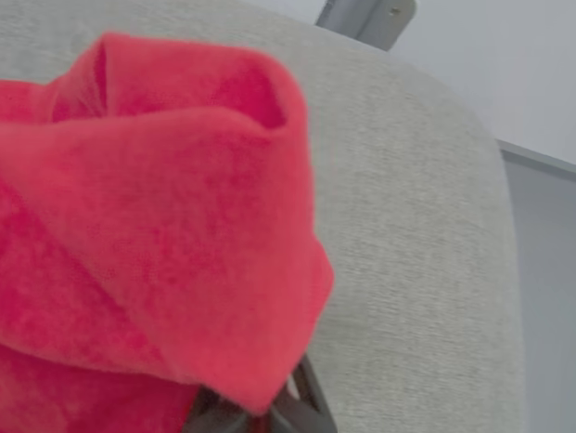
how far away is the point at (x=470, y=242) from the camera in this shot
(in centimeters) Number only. 27.3
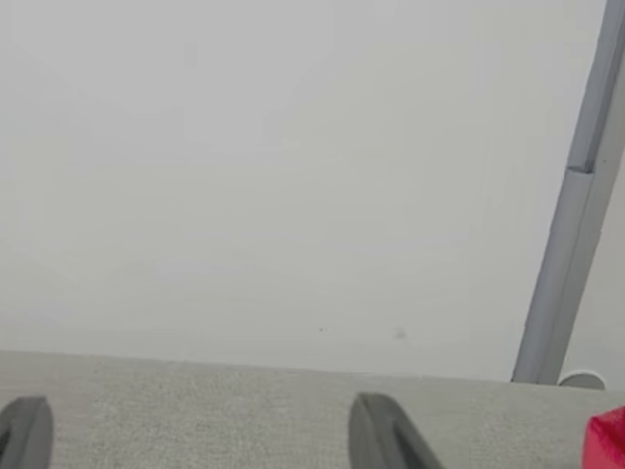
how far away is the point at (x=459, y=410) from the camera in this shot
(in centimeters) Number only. 43.0
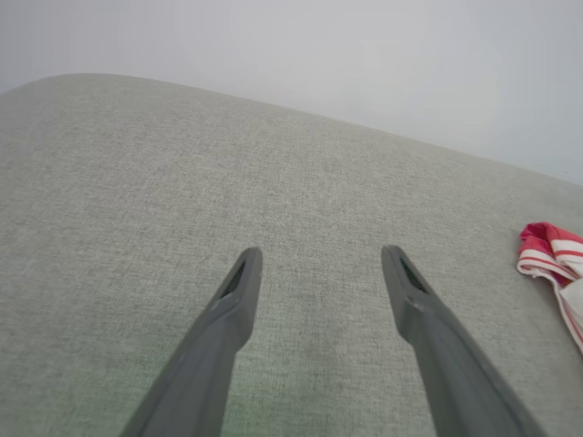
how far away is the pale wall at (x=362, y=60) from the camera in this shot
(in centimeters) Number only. 43.7
